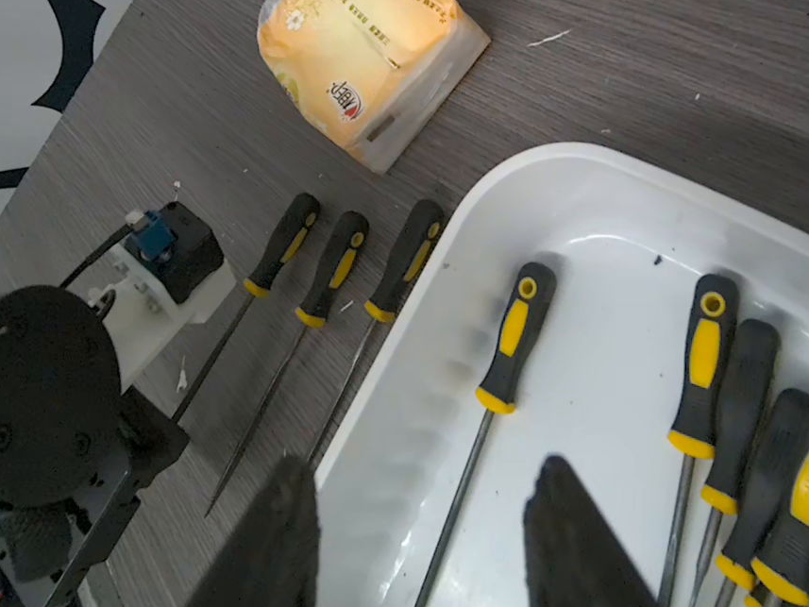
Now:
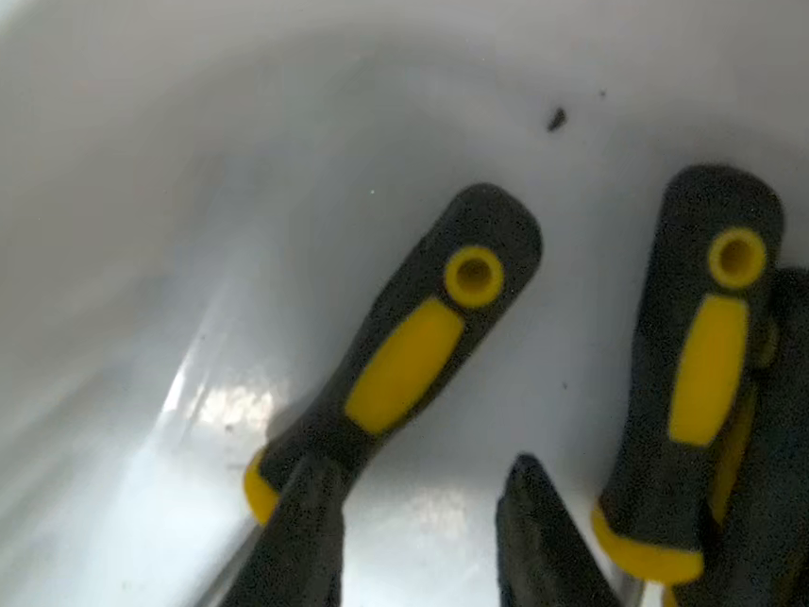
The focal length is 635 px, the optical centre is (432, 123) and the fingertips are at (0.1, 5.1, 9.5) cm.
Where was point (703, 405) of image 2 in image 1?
[703, 368]
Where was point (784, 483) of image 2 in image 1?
[736, 403]
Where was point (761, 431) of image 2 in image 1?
[727, 380]
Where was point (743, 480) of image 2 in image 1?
[723, 403]
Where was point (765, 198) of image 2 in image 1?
[727, 283]
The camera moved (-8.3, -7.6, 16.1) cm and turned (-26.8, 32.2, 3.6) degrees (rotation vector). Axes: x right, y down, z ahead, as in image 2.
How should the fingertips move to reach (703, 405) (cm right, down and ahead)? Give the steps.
In image 1: (703, 368)
Lens distortion: small
With the camera's turn undone = (703, 368) rotated by (26.8, -32.2, -3.6) degrees = (324, 42)
Disparity in x = 324 − 703 = -379 px
Pixels from centre = 324 − 432 = -108 px
Depth = (focal length × move right − pixels from centre × move ahead) / disparity = (635 × (-8.3) − (-108) × 16.1) / (-379) = (-5270.5 − (-1738.8)) / (-379) = -3531.7 / (-379) = 9.3 cm
Right of the camera ≈ 4.0 cm
Down from the camera ≈ 3.9 cm
Offset = (right, down, depth) − fingertips = (4.0, 3.9, 9.3) − (0.1, 5.1, 9.5) = (3.9, -1.2, -0.2) cm
Between the fingers? maybe
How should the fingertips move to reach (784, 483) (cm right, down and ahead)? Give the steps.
In image 1: (736, 403)
Lens distortion: small
With the camera's turn undone = (736, 403) rotated by (26.8, -32.2, -3.6) degrees = (350, 67)
Disparity in x = 350 − 784 = -434 px
Pixels from centre = 350 − 432 = -82 px
Depth = (focal length × move right − pixels from centre × move ahead) / disparity = (635 × (-8.3) − (-82) × 16.1) / (-434) = (-5270.5 − (-1320.2)) / (-434) = -3950.3 / (-434) = 9.1 cm
Right of the camera ≈ 5.1 cm
Down from the camera ≈ 4.8 cm
Offset = (right, down, depth) − fingertips = (5.1, 4.8, 9.1) − (0.1, 5.1, 9.5) = (5.0, -0.3, -0.4) cm
Between the fingers? no
